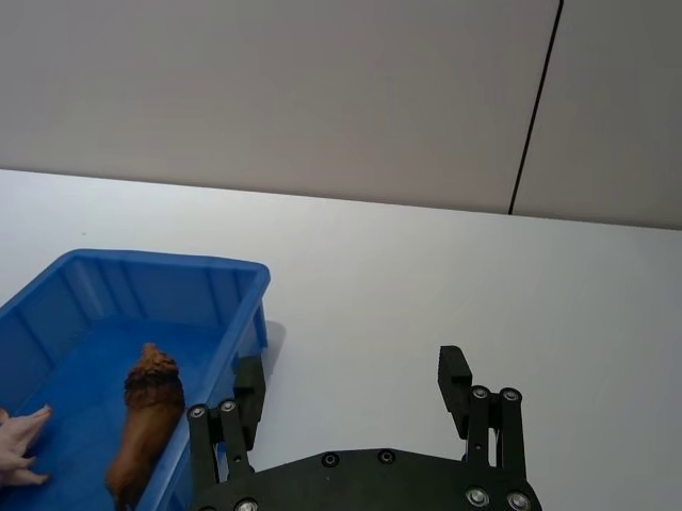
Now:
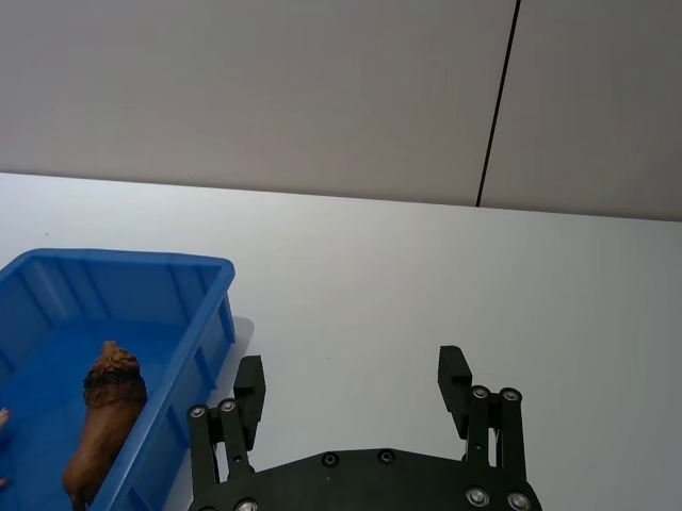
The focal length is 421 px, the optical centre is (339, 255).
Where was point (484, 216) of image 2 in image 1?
[517, 224]
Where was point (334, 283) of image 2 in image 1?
[365, 289]
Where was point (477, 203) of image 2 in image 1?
[510, 211]
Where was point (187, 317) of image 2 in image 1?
[220, 320]
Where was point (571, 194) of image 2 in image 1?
[609, 202]
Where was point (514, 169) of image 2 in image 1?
[550, 177]
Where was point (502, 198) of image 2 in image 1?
[536, 206]
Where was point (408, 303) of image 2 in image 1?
[441, 312]
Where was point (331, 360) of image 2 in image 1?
[364, 367]
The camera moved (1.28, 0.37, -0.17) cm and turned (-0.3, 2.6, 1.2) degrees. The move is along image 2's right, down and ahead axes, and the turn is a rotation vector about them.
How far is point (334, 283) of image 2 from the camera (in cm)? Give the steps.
Same point in image 1: (365, 289)
Lens distortion: small
Corrected for the turn = (365, 289) rotated by (0.3, -2.6, -1.2) degrees = (347, 286)
Parallax in x = 347 - 334 = 13 px
Pixels from centre = 347 - 339 = 8 px
Depth = (focal length * move right - pixels from centre * move ahead) / parallax = (421 * 1.28 - 8 * (-0.17)) / 13 = (538.88 - (-1.36)) / 13 = 540.24 / 13 = 41.6 cm
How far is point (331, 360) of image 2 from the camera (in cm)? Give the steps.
Same point in image 1: (364, 367)
Lens distortion: small
Corrected for the turn = (364, 367) rotated by (0.3, -2.6, -1.2) degrees = (347, 364)
Parallax in x = 347 - 331 = 16 px
Pixels from centre = 347 - 339 = 8 px
Depth = (focal length * move right - pixels from centre * move ahead) / parallax = (421 * 1.28 - 8 * (-0.17)) / 16 = (538.88 - (-1.36)) / 16 = 540.24 / 16 = 33.8 cm
